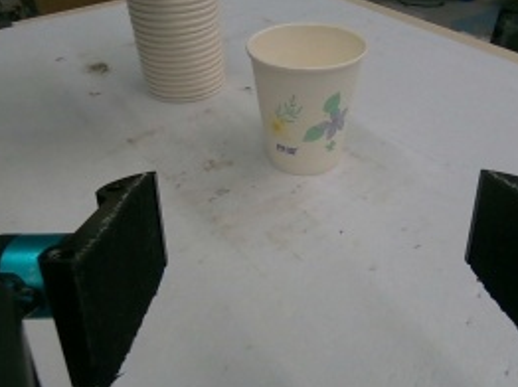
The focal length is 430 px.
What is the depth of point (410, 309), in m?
0.217
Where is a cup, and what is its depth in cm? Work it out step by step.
Pixel: (307, 56)
Edge pixels: (306, 24), (306, 174)
Span in pixels = 174 - 24 = 150 px
Real span ≈ 10.0 cm
Depth = focal length × real span / span in pixels = 430 × 10.0 / 150 = 28.7 cm
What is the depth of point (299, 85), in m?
0.243
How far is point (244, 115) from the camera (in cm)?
35.4
